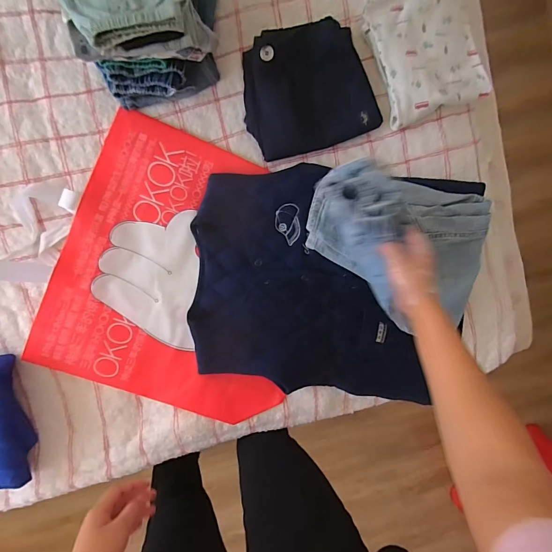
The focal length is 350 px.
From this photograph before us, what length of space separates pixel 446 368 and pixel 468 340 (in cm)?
32.2

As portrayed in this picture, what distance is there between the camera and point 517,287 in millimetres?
689

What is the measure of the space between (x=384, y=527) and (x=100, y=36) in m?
1.486

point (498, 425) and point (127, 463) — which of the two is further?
point (127, 463)

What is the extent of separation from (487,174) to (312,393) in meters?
0.523

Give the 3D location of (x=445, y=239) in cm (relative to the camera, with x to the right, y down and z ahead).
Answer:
(28.6, -6.2, 58.4)

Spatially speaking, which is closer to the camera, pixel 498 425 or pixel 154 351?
pixel 498 425

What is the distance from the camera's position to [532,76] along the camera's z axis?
117.6 cm

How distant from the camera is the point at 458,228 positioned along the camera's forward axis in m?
0.579

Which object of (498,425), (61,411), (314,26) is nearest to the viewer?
(498,425)

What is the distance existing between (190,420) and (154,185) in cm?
41.2

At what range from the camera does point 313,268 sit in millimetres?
606

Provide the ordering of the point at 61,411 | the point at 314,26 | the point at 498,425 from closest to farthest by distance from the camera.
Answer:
the point at 498,425 < the point at 314,26 < the point at 61,411

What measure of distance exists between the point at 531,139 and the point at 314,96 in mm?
1079

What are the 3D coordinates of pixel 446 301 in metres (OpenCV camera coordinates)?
(0.298, 0.045, 0.601)

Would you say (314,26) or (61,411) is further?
(61,411)

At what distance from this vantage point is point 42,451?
0.602 m

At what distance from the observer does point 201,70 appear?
559 millimetres

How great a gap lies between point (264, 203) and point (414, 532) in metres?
1.208

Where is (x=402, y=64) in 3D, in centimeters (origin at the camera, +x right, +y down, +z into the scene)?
(20.3, -33.9, 55.2)

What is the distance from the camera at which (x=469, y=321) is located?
2.149 feet

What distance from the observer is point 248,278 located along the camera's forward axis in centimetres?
59.4

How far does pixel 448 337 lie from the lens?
15.35 inches
